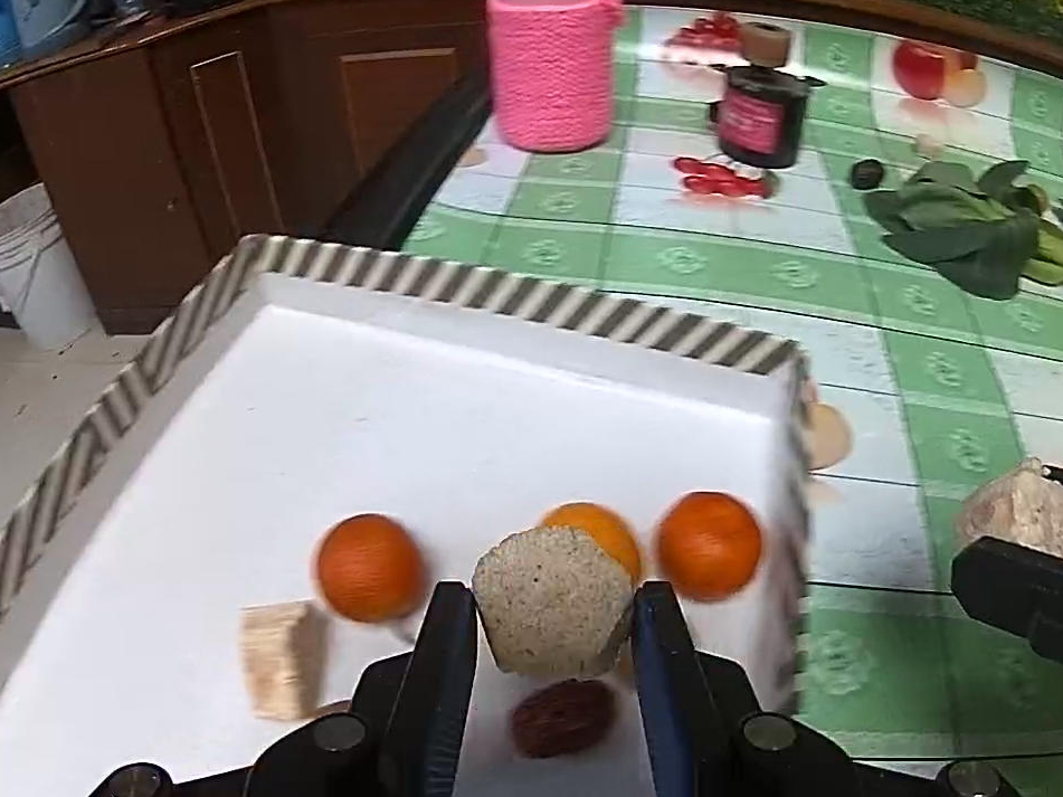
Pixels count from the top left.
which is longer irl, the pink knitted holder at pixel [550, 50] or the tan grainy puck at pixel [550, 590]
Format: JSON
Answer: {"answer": "pink knitted holder"}
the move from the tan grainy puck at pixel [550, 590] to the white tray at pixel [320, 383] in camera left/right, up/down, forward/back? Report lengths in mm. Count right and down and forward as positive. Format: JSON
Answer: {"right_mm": -88, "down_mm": -43, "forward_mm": 138}
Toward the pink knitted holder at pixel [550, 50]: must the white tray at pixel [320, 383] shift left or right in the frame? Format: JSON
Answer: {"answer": "right"}
